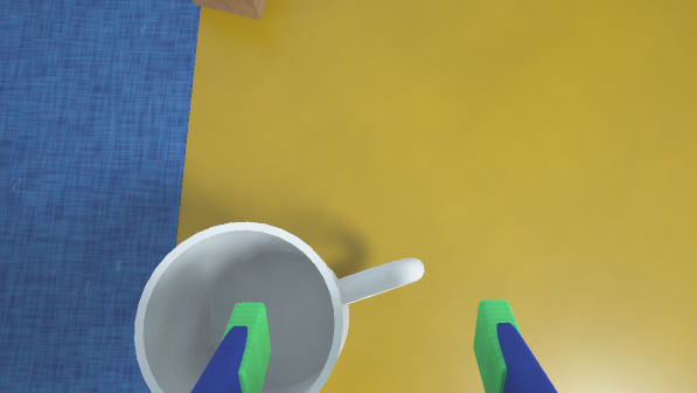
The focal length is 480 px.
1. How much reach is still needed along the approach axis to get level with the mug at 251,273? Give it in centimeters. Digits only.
8.6
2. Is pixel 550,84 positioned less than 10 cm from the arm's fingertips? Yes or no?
no
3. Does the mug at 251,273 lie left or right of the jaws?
left
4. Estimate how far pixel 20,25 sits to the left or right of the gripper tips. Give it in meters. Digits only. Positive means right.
-0.198
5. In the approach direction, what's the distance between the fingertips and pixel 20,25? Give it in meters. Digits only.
0.177
